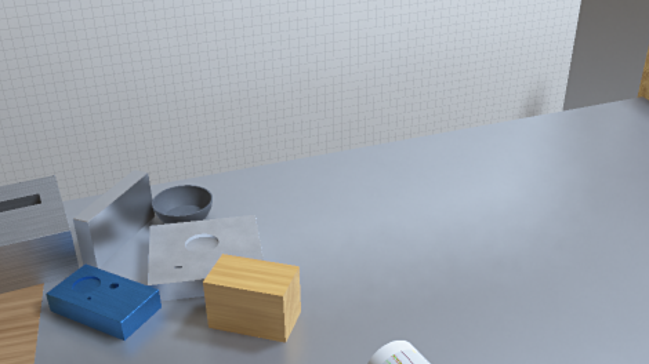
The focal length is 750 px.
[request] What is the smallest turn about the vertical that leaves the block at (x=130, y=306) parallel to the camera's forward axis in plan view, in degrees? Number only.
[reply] 62
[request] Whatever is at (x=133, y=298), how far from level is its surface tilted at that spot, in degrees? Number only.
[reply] 0
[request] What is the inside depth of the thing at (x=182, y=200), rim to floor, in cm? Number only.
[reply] 2.6
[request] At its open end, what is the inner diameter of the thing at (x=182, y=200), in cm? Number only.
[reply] 7.9
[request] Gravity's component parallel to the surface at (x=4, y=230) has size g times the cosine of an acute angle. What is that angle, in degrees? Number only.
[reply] 90
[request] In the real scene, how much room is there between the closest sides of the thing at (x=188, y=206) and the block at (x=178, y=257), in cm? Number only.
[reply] 1.2
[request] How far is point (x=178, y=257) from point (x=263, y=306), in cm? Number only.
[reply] 16.6
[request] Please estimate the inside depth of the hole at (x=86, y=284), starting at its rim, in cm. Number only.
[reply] 0.4
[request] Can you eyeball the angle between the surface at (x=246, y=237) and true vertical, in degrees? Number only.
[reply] 90
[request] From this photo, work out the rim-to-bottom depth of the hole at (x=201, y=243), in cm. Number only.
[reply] 0.5
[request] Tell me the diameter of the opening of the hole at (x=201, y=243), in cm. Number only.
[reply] 4.3
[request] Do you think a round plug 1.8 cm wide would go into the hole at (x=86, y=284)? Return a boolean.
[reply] true
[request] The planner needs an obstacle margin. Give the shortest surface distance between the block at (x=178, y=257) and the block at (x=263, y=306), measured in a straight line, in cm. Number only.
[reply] 0.9
